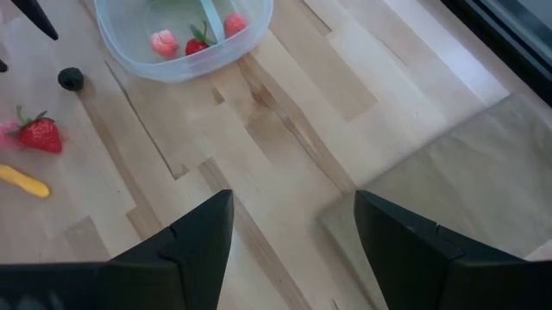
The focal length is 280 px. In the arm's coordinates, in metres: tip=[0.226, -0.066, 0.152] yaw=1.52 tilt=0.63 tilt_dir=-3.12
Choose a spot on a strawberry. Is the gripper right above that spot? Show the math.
Strawberry: at (39, 133)
Spot straight below the gripper: (295, 220)
Offset right in the picture ≈ -0.248 m
Offset up in the picture ≈ 0.081 m
Picture right, in the arm's axes = (cos(yaw), sin(yaw)) = (cos(1.52), sin(1.52)) = (0.051, 0.999)
Picture up, in the arm's axes = (-sin(yaw), cos(yaw)) = (-0.999, 0.051)
Move = offset right × picture right + offset up × picture up = -0.248 × (0.051, 0.999) + 0.081 × (-0.999, 0.051) = (-0.094, -0.244) m
Target = tip + move = (0.226, -0.066) + (-0.094, -0.244) = (0.132, -0.310) m
Distance to move = √((-0.094)² + (-0.244)²) = 0.261 m
Lined up (within 0.02 m)? 0.261 ≥ 0.02, so no
